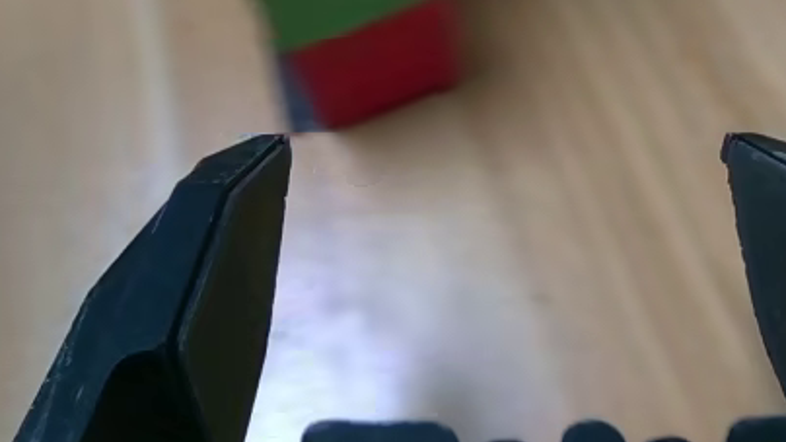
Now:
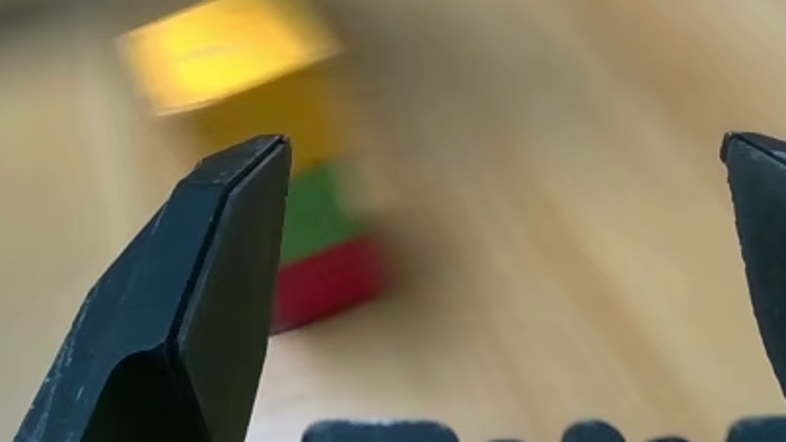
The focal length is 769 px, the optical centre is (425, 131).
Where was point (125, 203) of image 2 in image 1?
out of view
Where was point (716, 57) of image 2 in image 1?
out of view
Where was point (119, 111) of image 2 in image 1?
out of view
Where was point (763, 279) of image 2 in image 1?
on the gripper
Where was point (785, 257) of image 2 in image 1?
on the gripper
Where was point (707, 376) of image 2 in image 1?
out of view
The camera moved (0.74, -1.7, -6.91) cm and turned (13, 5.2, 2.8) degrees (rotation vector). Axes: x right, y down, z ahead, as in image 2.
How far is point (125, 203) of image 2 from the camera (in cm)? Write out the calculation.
Match in image 1: out of view, so can't triangulate
Depth ≈ 30.9 cm
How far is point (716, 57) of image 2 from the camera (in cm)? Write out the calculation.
Match in image 1: out of view, so can't triangulate
Depth ≈ 34.5 cm
